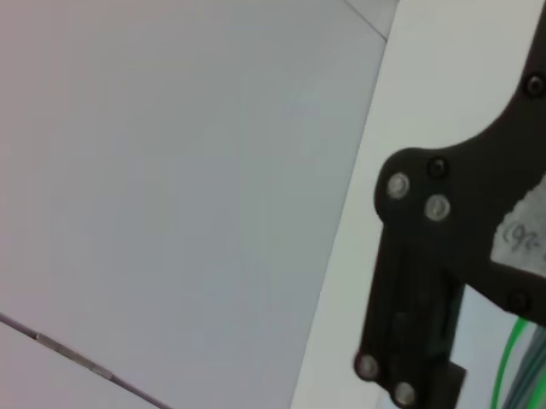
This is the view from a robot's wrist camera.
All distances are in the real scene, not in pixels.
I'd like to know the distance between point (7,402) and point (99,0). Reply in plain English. Straight line: 27.1 cm.
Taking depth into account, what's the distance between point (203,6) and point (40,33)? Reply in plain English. Looks like 14.6 cm.
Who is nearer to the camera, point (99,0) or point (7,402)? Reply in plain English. It looks like point (7,402) is nearer.
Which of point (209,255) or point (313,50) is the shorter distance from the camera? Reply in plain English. Point (209,255) is nearer the lens.
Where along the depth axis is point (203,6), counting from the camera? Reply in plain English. 56.3 cm, roughly.
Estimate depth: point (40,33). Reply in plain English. Maybe 45.7 cm.
